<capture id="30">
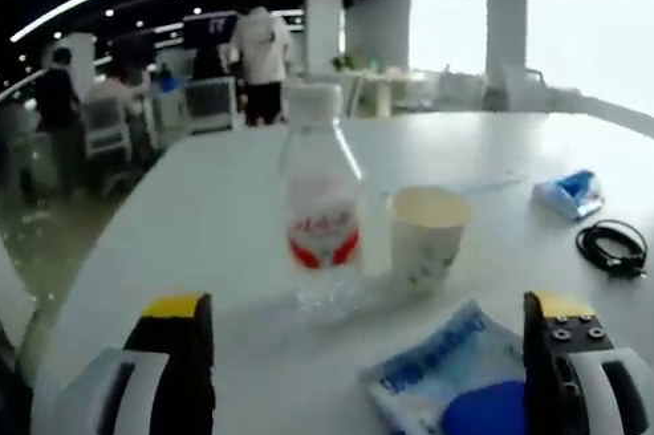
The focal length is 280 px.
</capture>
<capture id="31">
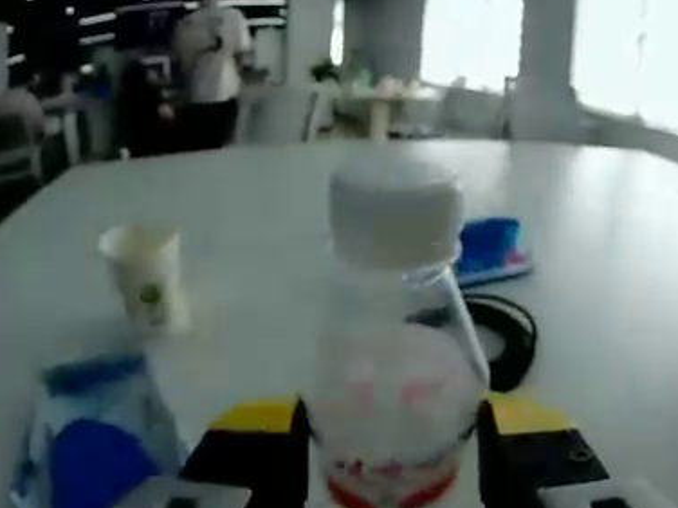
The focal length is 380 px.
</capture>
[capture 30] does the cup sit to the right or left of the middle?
Right.
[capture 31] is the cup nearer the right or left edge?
Left.
